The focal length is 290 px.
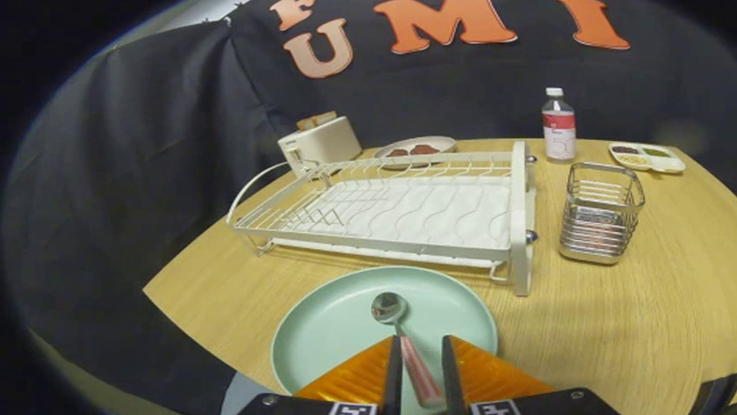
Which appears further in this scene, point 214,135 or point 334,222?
point 214,135

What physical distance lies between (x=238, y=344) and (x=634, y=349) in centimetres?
40.6

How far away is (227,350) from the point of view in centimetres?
27.9

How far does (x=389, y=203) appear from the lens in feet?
1.585

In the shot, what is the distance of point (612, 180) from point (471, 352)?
1.454 feet

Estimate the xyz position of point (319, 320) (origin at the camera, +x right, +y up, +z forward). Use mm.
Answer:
(-53, -128, 267)

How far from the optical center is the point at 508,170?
1.408ft

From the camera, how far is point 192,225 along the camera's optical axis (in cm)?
102.1

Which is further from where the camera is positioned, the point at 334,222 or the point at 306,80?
the point at 306,80

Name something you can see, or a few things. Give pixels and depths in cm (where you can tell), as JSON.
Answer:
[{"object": "white wire dish rack", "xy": [401, 209]}, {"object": "wooden desk", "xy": [656, 328]}, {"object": "pale green round plate", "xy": [340, 328], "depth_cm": 25.1}]

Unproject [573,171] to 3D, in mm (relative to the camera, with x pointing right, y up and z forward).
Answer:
(205, 51, 239)

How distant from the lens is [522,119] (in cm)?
61.7

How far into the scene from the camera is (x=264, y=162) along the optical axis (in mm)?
1170

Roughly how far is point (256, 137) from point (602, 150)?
1.180 meters

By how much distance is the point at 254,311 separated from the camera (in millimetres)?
333

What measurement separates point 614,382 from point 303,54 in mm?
1124

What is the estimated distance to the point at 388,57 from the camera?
71.7 cm

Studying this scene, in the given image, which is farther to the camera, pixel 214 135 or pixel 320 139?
pixel 214 135
